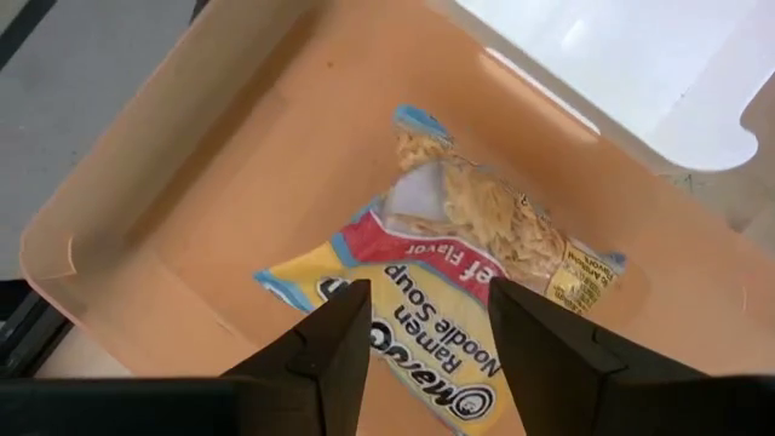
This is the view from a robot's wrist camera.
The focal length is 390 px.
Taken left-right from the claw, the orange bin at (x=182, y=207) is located 0.127 m left.
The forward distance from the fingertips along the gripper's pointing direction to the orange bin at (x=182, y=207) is 0.111 m.
